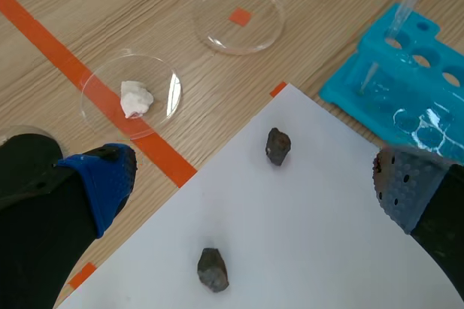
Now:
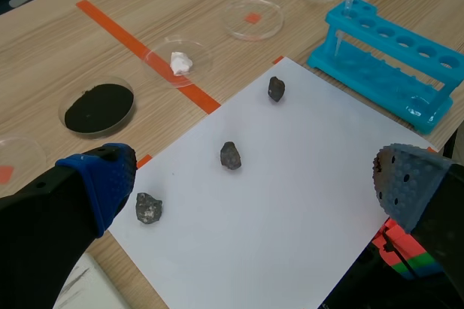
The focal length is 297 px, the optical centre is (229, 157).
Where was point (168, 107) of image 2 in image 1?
hidden
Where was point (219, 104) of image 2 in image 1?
[194, 170]
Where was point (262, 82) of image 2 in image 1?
[256, 128]
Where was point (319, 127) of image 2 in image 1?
[340, 207]
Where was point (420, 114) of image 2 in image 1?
out of view
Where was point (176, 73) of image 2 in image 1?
[129, 116]
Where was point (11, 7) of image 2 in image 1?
out of view
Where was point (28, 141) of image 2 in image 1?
out of view
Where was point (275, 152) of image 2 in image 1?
[278, 254]
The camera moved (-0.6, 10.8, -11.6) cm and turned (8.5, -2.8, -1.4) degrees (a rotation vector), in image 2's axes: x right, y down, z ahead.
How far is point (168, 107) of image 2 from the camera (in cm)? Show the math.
Match in image 1: hidden, so can't triangulate
Estimated depth: about 35.4 cm
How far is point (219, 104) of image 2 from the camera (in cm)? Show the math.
Match in image 1: (194, 170)
Lens distortion: small
With the camera's turn undone = (194, 170) rotated by (-8.5, 2.8, 1.4) degrees = (207, 214)
Shift in y = 214 - 104 = 110 px
Pixels from centre = 214 - 157 = 57 px
Depth = (focal length * move down - pixels from centre * move ahead) / shift = (297 * 10.8 - 57 * (-11.6)) / 110 = (3207.6 - (-661.2)) / 110 = 3868.8 / 110 = 35.2 cm
